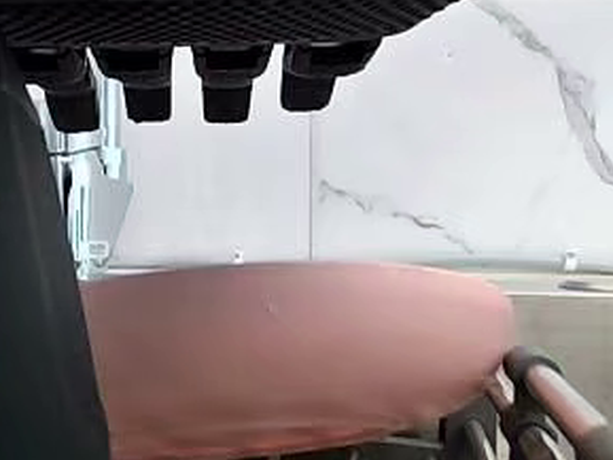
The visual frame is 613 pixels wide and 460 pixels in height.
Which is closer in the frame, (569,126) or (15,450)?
(15,450)

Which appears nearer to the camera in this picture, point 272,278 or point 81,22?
point 81,22

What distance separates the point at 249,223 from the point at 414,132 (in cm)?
12.9

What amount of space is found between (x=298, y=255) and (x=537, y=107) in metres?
0.181

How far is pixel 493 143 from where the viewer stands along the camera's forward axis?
0.447 metres

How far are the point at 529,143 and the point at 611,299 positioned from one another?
0.179 meters

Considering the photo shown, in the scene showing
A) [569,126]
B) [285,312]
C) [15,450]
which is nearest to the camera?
[15,450]

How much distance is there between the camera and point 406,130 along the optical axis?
1.486 ft

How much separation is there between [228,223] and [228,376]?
1.115 ft

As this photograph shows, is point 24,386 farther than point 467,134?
No

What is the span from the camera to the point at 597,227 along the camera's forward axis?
0.439 m

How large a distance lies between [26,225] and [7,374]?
1.4cm

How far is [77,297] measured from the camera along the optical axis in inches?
2.67

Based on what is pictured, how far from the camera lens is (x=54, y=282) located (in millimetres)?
61

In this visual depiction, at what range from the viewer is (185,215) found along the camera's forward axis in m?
0.469

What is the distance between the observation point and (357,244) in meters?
0.454

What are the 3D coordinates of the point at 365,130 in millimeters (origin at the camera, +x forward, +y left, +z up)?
(456, -40, 69)

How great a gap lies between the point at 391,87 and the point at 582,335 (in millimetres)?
225

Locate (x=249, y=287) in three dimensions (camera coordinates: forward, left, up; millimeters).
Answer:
(134, 12, -12)

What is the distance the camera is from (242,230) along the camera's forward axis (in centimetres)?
46.4

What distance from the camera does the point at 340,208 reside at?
0.456m

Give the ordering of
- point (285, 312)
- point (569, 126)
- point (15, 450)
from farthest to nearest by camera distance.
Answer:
point (569, 126) > point (285, 312) > point (15, 450)

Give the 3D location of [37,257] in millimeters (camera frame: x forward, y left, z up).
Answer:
(58, 26, -3)
